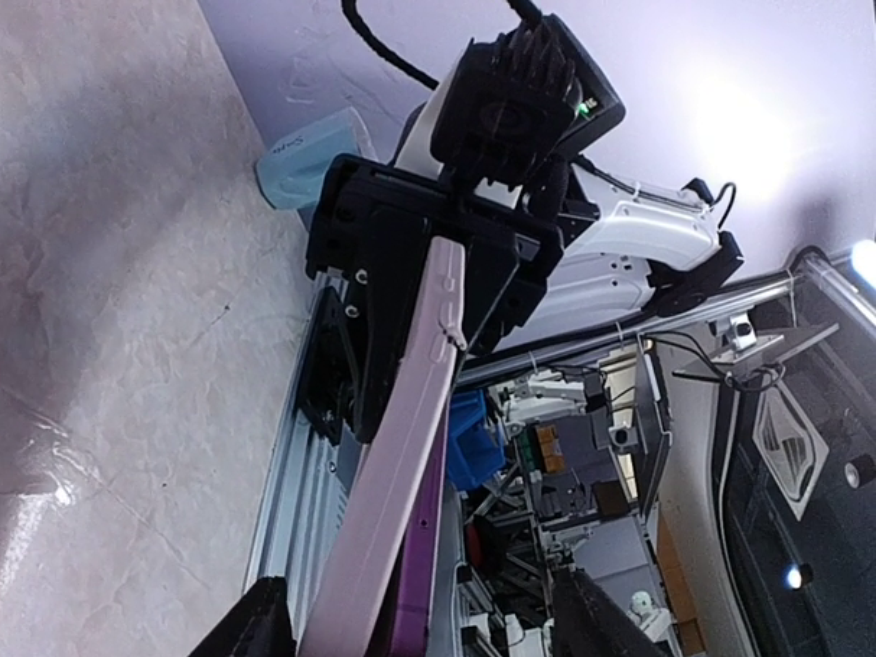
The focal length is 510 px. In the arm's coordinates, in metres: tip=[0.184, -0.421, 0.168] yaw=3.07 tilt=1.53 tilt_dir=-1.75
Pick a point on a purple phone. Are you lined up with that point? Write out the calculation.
Purple phone: at (396, 653)
Spot straight below the gripper: (422, 599)
Gap right in the picture ~ -0.004 m
Gap up in the picture ~ -0.013 m
Picture right, in the arm's axes = (cos(yaw), sin(yaw)) = (cos(3.07), sin(3.07)) = (-0.997, 0.072)
Picture up, in the arm's axes = (-sin(yaw), cos(yaw)) = (-0.072, -0.997)
Move = gap right * picture right + gap up * picture up = -0.004 * (-0.997, 0.072) + (-0.013) * (-0.072, -0.997) = (0.005, 0.013) m
Target = tip + move = (0.184, -0.421) + (0.005, 0.013) = (0.189, -0.408) m
Length of the move = sqrt(0.005**2 + 0.013**2) = 0.014 m
Lined up (within 0.02 m)? 0.014 < 0.02, so yes
